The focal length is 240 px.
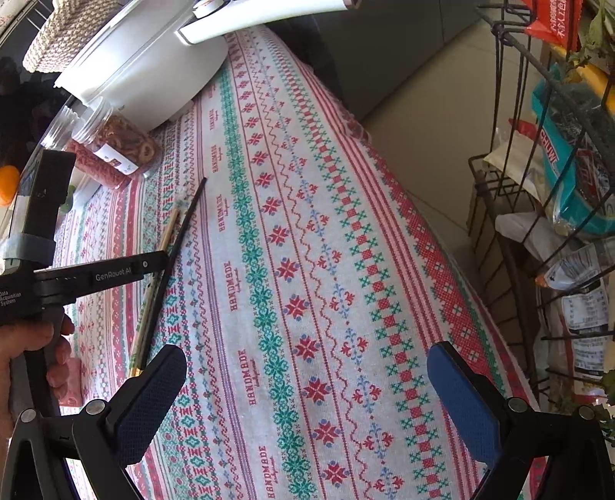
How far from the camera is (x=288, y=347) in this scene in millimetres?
182

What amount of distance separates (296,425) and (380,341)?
0.077 m

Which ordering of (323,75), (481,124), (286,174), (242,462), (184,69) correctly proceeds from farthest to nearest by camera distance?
(481,124), (323,75), (184,69), (286,174), (242,462)

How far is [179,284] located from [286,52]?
318 millimetres

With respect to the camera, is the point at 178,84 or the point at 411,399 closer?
the point at 411,399

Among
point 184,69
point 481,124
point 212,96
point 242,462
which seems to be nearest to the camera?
point 242,462

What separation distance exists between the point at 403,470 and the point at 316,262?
149 mm

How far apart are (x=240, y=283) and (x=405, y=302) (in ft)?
0.400

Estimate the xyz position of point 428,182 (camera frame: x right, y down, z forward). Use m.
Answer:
(0.236, -0.151, 0.511)

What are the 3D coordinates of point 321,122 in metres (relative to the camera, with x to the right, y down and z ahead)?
(0.011, -0.124, 0.238)

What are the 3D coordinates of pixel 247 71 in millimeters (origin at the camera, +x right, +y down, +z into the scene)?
(-82, -251, 314)

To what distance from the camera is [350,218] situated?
0.194 m

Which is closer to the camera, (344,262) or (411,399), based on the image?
(411,399)

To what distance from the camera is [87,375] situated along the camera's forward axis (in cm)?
25.4

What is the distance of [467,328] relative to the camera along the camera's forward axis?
0.472ft

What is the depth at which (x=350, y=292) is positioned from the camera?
0.582 feet

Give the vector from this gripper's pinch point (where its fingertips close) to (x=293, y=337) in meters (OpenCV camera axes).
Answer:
(-0.012, 0.016, 0.054)

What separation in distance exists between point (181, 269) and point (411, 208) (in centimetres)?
20.1

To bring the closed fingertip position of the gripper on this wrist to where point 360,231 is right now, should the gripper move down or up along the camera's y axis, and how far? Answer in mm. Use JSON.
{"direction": "up", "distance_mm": 55}

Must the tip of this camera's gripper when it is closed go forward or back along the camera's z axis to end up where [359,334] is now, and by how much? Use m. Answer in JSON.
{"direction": "forward", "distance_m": 0.037}

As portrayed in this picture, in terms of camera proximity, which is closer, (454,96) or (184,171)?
(184,171)

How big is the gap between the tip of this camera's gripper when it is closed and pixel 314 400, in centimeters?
6.3

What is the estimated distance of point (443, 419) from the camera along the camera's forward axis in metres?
0.127

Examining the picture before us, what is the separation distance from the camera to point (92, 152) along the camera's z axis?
263 mm

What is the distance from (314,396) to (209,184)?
0.705 ft

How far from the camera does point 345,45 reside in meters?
0.392

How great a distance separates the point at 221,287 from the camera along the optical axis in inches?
8.61
